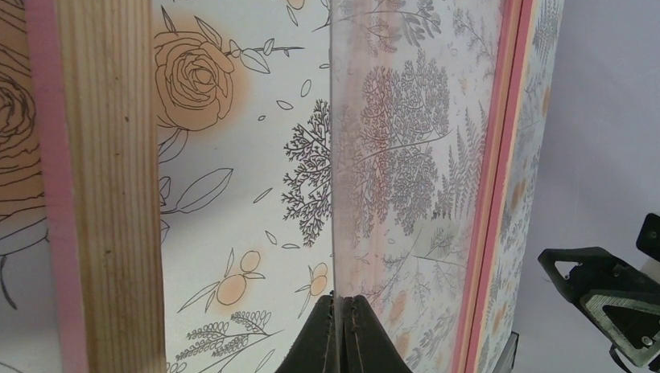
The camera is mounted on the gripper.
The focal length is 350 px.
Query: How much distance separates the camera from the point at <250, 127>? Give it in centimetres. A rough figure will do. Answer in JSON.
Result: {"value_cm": 11}
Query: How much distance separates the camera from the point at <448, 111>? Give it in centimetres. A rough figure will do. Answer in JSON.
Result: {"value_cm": 23}
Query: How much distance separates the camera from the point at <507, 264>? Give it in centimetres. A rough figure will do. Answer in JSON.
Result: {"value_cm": 50}
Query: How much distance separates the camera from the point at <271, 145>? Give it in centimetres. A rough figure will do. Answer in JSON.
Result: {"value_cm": 12}
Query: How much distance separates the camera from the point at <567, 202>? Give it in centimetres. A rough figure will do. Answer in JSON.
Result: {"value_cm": 60}
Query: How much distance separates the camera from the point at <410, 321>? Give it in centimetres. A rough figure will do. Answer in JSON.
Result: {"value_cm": 25}
